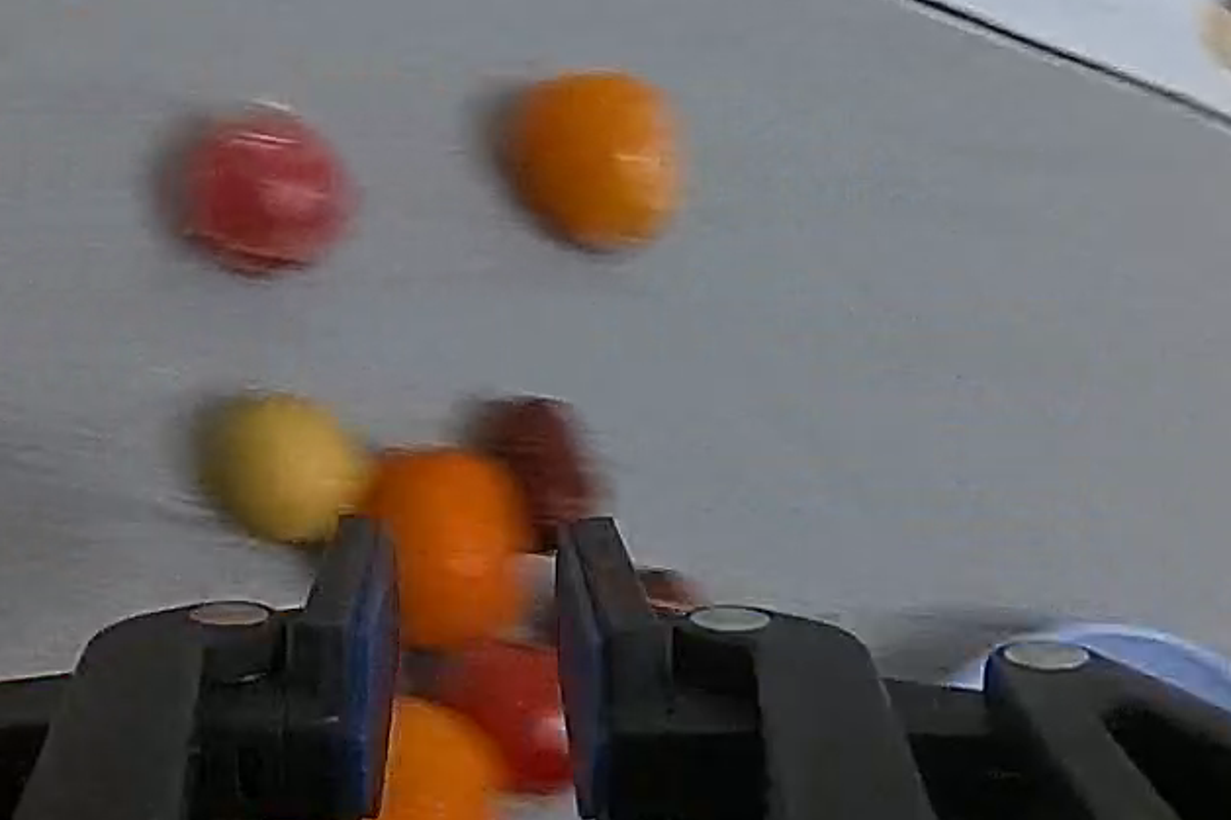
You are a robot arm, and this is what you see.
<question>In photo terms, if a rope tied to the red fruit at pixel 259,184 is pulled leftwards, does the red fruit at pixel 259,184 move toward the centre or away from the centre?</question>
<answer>away from the centre</answer>
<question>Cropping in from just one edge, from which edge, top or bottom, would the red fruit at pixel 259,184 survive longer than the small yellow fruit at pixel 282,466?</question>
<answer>bottom</answer>
